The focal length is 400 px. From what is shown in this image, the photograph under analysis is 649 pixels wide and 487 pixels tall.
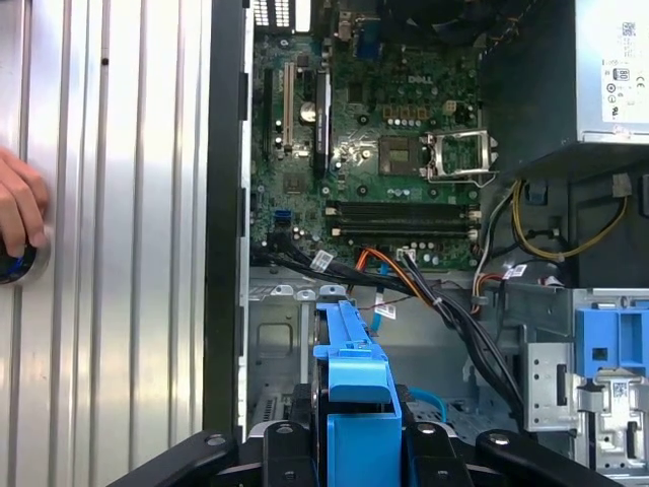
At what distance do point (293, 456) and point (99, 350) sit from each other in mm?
391

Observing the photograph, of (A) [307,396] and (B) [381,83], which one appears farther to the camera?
(B) [381,83]

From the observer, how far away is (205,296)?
0.820ft

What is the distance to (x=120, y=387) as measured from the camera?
411 mm

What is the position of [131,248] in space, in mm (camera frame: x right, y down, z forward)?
(-201, -2, 419)

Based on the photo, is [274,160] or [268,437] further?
[274,160]

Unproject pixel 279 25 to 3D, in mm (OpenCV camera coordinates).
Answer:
(-44, -227, 405)

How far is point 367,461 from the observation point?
0.111m

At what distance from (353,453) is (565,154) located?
12.01 inches

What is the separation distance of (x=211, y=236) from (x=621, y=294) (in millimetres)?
280

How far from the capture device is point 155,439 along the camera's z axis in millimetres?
411

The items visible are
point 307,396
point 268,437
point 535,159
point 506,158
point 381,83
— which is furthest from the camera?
point 381,83

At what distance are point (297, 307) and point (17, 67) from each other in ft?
1.280

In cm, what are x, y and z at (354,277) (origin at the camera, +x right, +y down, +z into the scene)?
(2.7, 2.4, 34.8)

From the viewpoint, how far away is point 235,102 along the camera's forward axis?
25.6cm

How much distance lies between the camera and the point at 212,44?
25.5 centimetres

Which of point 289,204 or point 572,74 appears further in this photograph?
point 289,204

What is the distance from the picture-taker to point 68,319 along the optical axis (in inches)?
16.15

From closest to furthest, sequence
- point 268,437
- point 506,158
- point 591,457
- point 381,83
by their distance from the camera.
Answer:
point 268,437
point 591,457
point 506,158
point 381,83

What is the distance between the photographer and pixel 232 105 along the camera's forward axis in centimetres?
25.5

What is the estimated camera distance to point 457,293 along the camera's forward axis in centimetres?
42.5

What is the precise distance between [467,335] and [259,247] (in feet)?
0.674

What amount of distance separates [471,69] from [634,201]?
0.207 metres
